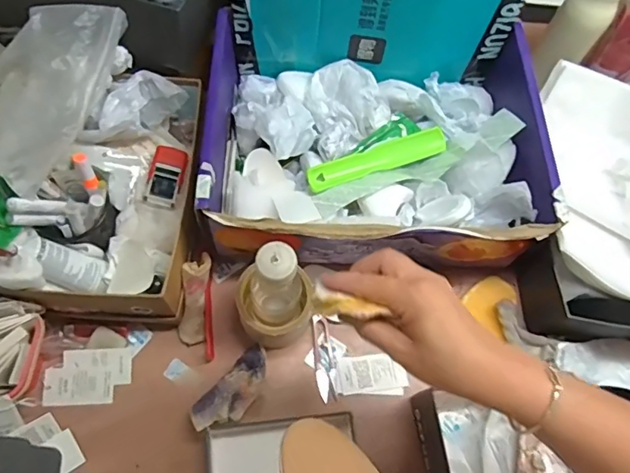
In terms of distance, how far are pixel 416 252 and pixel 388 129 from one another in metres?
0.185

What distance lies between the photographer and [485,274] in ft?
2.231

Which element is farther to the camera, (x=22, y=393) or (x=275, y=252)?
(x=22, y=393)

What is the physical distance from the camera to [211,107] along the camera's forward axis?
593mm

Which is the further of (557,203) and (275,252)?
(557,203)

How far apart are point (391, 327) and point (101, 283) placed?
37.3 cm

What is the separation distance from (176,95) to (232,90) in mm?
99

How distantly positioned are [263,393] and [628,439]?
38.7cm

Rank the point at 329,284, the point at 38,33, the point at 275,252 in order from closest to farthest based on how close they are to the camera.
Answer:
1. the point at 329,284
2. the point at 275,252
3. the point at 38,33

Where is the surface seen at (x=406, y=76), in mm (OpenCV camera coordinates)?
(128, -229, 724)

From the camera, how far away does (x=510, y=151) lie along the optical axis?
2.108ft

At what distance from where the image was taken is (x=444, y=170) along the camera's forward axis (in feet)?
2.116

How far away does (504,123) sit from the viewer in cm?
65.4

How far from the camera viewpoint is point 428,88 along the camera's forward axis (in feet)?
2.349

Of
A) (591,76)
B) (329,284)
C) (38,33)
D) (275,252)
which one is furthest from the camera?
(591,76)

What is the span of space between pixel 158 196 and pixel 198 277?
119 millimetres

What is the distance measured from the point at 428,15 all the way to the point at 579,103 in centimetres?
23.7

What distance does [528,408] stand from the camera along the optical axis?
350mm

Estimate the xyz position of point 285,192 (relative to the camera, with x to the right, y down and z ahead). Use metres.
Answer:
(-0.038, -0.056, 0.636)

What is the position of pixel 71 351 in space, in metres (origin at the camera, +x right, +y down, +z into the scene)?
(-0.292, 0.136, 0.609)

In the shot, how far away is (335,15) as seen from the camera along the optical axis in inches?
25.26

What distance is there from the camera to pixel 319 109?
0.692m

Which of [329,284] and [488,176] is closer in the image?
[329,284]
